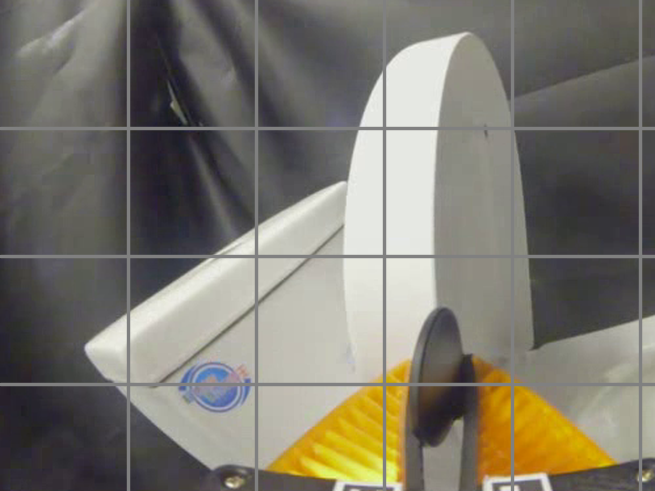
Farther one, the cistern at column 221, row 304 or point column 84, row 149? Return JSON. {"answer": "point column 84, row 149"}
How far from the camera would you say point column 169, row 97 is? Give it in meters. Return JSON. {"answer_m": 0.647}
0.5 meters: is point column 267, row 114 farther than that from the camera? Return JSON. {"answer": true}
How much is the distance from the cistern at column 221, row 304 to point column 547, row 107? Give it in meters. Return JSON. {"answer_m": 0.457}
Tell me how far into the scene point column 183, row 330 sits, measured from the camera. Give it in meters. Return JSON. {"answer_m": 0.259}
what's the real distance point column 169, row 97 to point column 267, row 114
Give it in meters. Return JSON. {"answer_m": 0.179}
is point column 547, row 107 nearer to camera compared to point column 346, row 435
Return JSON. {"answer": false}
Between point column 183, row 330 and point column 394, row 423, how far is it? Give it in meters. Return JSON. {"answer_m": 0.187}
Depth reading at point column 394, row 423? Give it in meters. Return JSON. {"answer_m": 0.106}
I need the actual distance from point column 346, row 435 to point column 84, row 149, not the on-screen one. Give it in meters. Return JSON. {"answer_m": 0.604}
